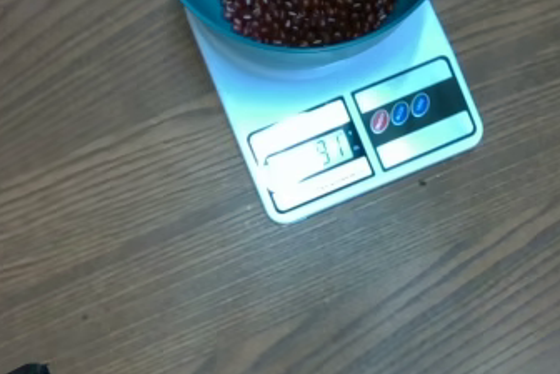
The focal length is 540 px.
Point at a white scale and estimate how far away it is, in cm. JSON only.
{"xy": [344, 126], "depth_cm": 35.0}
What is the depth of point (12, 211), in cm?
36.2
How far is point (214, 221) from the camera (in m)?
0.36
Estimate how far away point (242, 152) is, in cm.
34.7
